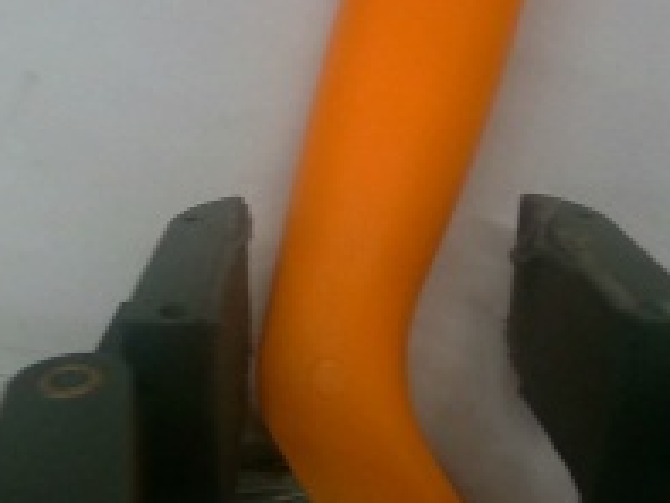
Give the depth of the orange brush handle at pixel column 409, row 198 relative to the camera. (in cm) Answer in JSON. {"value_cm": 9.8}
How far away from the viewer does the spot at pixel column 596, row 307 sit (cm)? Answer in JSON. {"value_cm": 7.4}
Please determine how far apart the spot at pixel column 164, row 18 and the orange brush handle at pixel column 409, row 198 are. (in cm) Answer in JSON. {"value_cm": 5.2}
